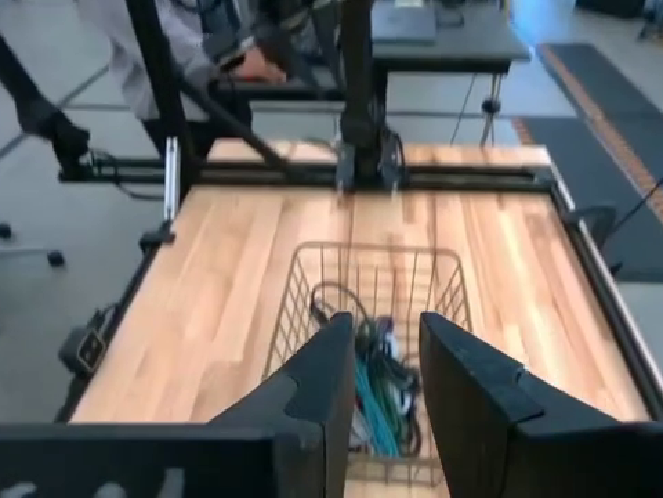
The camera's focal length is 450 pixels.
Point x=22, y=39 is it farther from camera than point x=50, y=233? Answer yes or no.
Yes
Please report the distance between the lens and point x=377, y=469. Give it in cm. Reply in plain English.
Point x=377, y=469 sits about 51.1 cm away.
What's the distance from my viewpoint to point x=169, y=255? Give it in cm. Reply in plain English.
78.6 cm from the camera.
